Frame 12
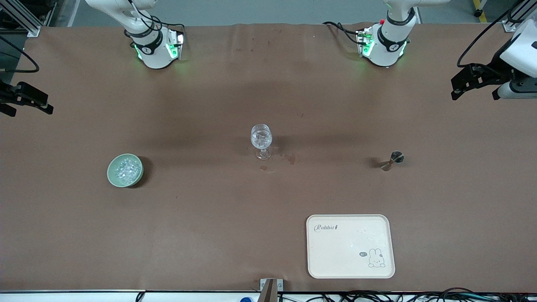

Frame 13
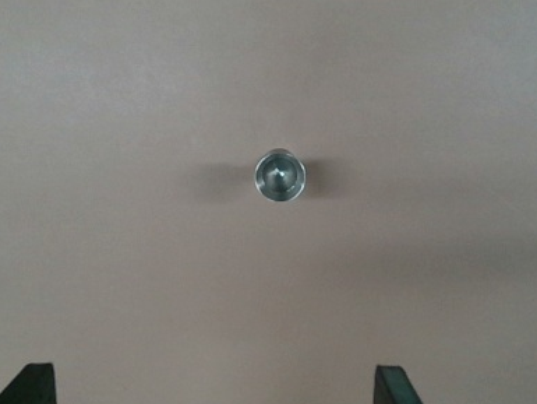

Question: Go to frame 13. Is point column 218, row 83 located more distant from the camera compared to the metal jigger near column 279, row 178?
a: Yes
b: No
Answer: a

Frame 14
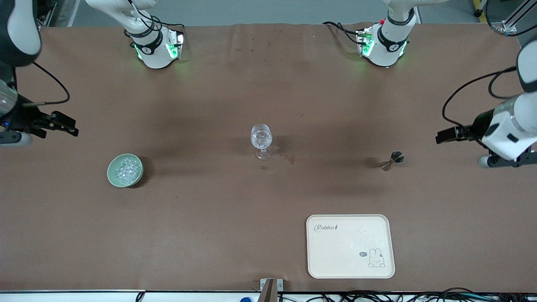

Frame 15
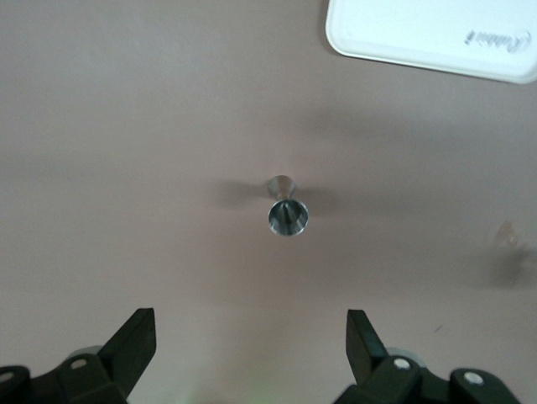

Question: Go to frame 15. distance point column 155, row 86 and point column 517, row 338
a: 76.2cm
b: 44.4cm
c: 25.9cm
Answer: a

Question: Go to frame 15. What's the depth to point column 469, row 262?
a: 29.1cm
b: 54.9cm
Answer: b

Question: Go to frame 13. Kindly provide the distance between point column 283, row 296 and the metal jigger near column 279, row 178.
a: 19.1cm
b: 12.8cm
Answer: a

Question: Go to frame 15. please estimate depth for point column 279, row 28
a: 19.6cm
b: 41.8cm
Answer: b

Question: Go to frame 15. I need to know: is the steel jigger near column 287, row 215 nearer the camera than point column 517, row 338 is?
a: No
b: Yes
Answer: b

